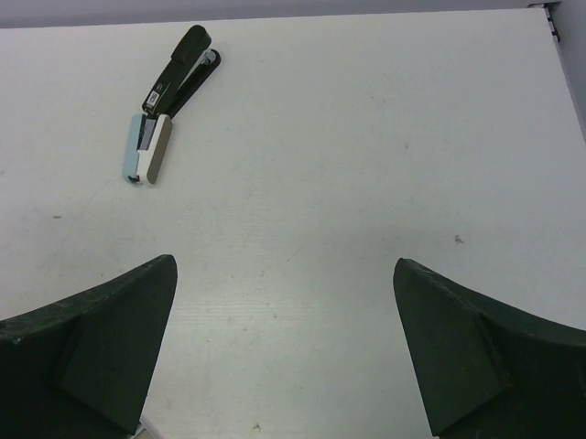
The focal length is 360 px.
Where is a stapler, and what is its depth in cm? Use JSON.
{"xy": [194, 61], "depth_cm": 51.7}
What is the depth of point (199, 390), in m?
0.40
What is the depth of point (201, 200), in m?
0.48
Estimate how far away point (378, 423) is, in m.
0.37
